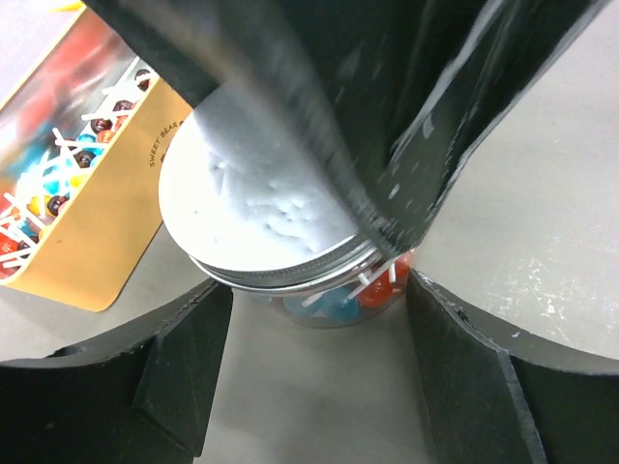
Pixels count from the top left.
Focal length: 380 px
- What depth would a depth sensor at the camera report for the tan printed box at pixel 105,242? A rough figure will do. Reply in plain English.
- I'd estimate 0.18 m.
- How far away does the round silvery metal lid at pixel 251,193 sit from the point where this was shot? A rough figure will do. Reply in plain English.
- About 0.11 m from the camera.
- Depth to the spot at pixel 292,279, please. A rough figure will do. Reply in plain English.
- Roughly 0.10 m from the viewpoint.
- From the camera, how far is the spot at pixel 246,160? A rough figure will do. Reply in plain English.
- 0.12 m.
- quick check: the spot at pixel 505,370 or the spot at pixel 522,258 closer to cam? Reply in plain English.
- It's the spot at pixel 505,370.
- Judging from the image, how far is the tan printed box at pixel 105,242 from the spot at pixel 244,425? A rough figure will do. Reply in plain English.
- Approximately 0.11 m.
